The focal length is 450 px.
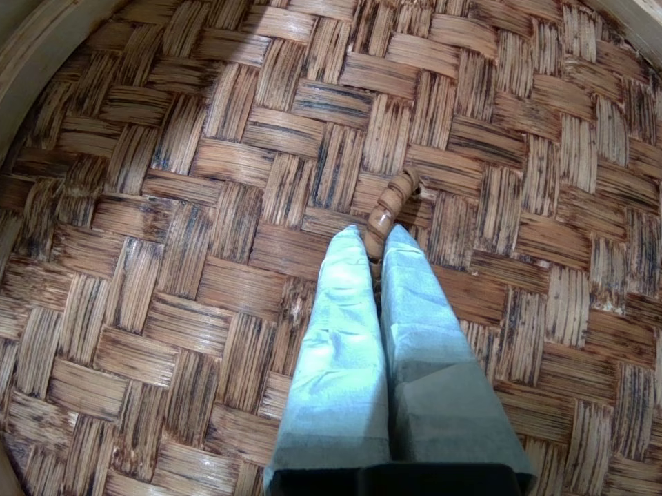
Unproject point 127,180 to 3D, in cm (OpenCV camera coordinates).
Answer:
(-6.1, -2.0, 13.4)

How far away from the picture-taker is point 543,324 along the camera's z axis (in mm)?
127

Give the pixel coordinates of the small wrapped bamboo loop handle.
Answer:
[391, 198]

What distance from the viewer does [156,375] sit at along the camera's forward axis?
0.407 ft

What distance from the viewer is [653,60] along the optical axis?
0.510 ft

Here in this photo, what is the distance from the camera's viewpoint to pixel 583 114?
145 millimetres

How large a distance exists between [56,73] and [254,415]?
12.5cm

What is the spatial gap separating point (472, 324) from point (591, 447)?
4.7 cm

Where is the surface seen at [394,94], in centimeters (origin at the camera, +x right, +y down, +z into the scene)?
(2.0, -4.8, 13.9)

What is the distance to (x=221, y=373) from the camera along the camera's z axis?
12.3 cm

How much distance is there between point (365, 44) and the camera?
0.144 m

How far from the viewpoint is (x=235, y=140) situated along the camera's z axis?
135mm

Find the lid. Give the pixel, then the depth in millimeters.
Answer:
(180, 227), 130 millimeters

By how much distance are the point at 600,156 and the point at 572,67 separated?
33mm

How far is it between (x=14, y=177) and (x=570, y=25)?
0.630 ft

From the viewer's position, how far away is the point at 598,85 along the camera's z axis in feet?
0.491
